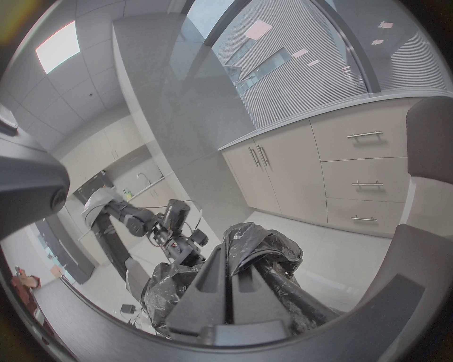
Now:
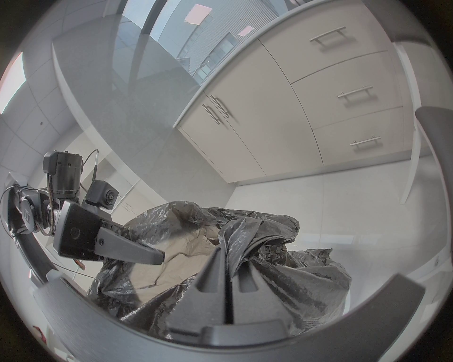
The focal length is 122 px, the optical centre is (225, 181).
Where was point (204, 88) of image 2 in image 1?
[253, 136]
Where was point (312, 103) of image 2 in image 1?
[331, 180]
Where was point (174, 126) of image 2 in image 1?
[219, 149]
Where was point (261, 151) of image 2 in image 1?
[283, 196]
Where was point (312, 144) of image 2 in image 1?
[323, 206]
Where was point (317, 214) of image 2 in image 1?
[308, 258]
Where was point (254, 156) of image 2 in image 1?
[277, 197]
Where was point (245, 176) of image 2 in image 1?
[264, 207]
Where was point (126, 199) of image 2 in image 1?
[154, 186]
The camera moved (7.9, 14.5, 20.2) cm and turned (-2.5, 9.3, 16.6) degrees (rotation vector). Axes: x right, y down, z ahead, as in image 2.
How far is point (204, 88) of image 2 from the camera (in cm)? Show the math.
In image 1: (253, 136)
Lens distortion: too large to triangulate
Depth ≈ 54.3 cm
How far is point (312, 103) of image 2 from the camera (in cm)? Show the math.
In image 1: (331, 180)
Lens distortion: too large to triangulate
Depth ≈ 37.9 cm
